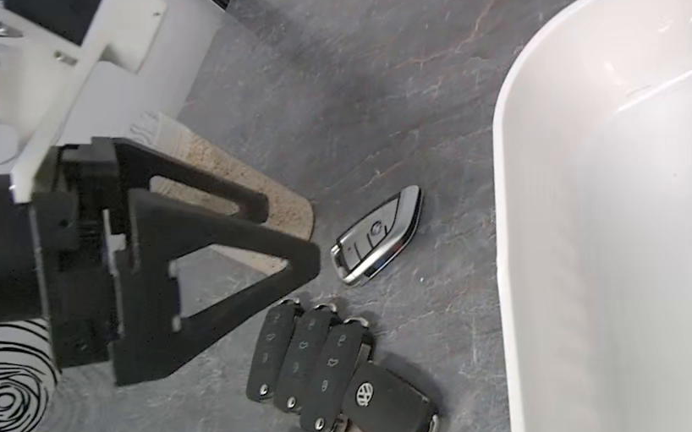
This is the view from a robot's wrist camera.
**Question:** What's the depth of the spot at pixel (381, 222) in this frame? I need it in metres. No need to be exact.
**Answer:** 0.39

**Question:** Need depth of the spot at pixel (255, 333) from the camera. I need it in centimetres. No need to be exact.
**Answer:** 46

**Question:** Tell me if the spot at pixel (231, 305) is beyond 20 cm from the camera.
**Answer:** Yes

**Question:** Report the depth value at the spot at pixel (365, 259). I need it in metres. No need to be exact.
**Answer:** 0.38

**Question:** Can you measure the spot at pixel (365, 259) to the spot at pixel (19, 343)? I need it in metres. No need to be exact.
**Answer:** 0.53

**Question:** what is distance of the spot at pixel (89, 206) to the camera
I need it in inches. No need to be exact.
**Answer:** 10

